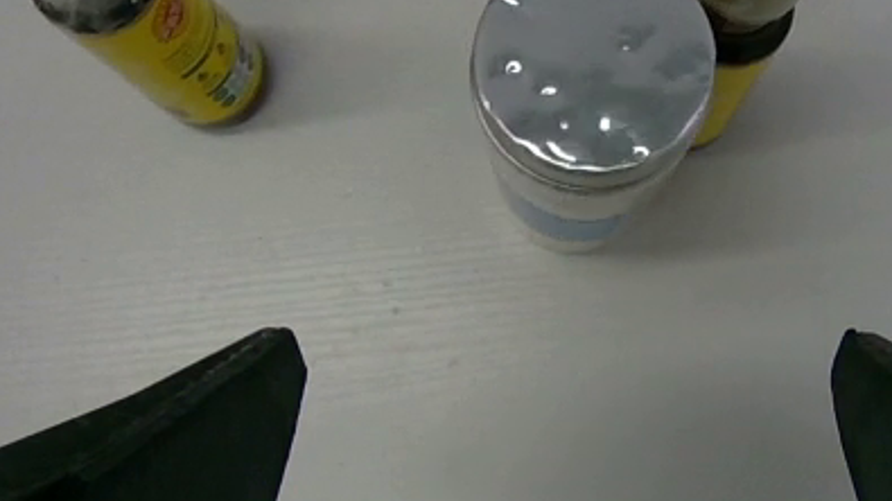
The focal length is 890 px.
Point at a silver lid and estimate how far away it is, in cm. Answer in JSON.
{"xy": [592, 41], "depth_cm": 20.5}
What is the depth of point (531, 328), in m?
0.340
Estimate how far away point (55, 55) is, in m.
0.350
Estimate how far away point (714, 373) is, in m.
0.340
